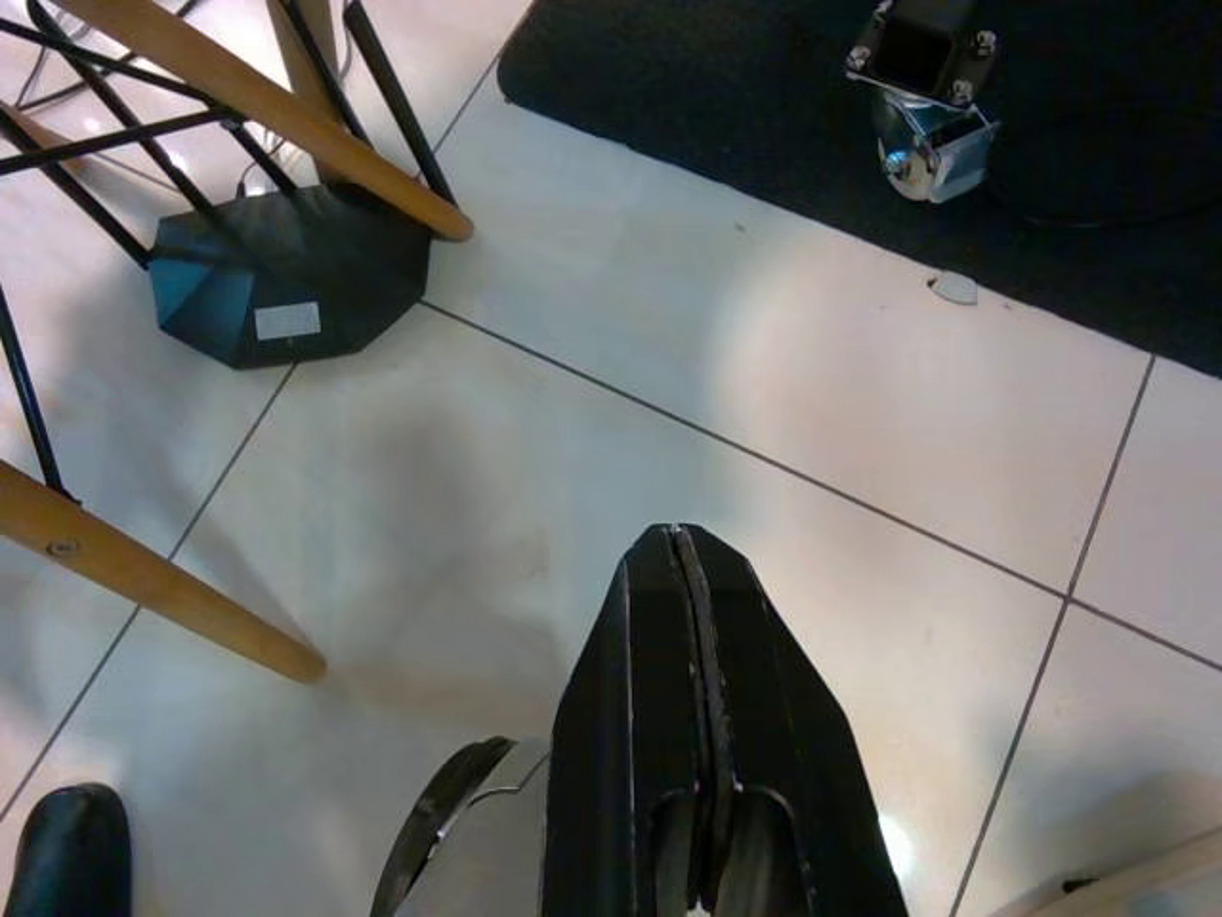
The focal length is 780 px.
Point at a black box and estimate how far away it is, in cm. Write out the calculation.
Pixel: (287, 287)
Edges: (154, 298), (431, 254)
Size in pixels = √((431 − 154)² + (298 − 254)²) = 280 px
Real size ≈ 24.7 cm
Distance = focal length × real size ÷ size in pixels = 780 × 24.7 ÷ 280 = 68.8 cm
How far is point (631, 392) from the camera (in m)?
0.617
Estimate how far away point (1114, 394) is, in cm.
59.7
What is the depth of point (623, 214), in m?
0.660
